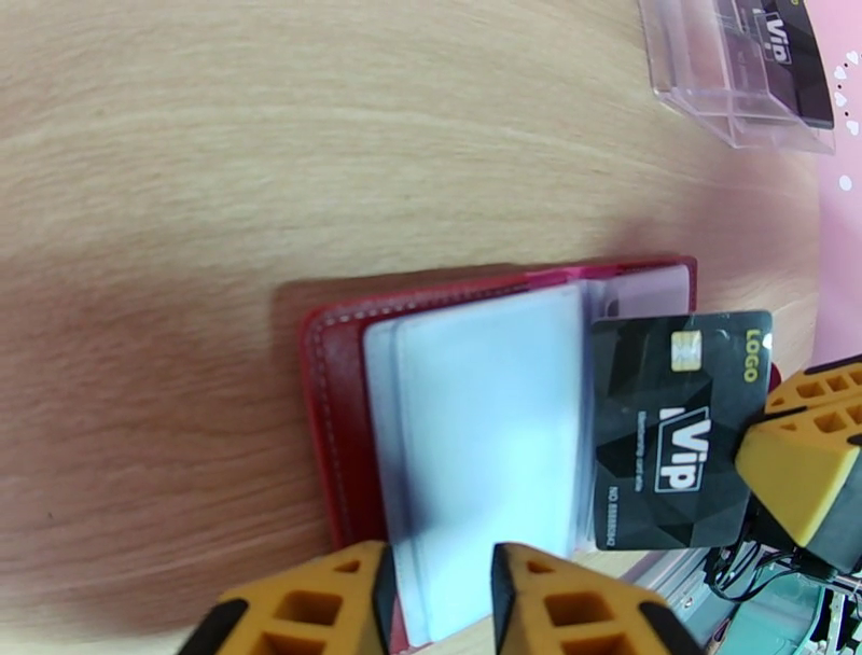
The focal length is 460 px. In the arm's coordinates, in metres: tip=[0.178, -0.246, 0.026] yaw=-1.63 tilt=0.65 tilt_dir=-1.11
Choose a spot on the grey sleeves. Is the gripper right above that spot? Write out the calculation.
Grey sleeves: at (485, 430)
Spot straight below the gripper: (415, 534)
Gap right in the picture ≈ 0.019 m
Gap up in the picture ≈ 0.023 m
Picture right, in the arm's axes = (cos(yaw), sin(yaw)) = (cos(-1.63), sin(-1.63)) = (-0.059, -0.998)
Picture up, in the arm's axes = (-sin(yaw), cos(yaw)) = (0.998, -0.059)
Move = gap right · picture right + gap up · picture up = 0.019 · (-0.059, -0.998) + 0.023 · (0.998, -0.059) = (0.022, -0.020) m
New position = tip + move = (0.178, -0.246) + (0.022, -0.020) = (0.200, -0.266) m
Distance to move = √(0.022² + (-0.020)²) = 0.030 m
Lined up (within 0.02 m)? 0.030 ≥ 0.02, so no
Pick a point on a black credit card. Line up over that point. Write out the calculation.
Black credit card: at (667, 430)
Spot straight below the gripper: (415, 534)
Gap right in the picture ≈ 0.071 m
Gap up in the picture ≈ 0.016 m
Picture right, in the arm's axes = (cos(yaw), sin(yaw)) = (cos(-1.63), sin(-1.63)) = (-0.059, -0.998)
Picture up, in the arm's axes = (-sin(yaw), cos(yaw)) = (0.998, -0.059)
Move = gap right · picture right + gap up · picture up = 0.071 · (-0.059, -0.998) + 0.016 · (0.998, -0.059) = (0.012, -0.072) m
New position = tip + move = (0.178, -0.246) + (0.012, -0.072) = (0.190, -0.318) m
Distance to move = √(0.012² + (-0.072)²) = 0.073 m
Already lined up (within 0.02 m)? 0.073 ≥ 0.02, so no
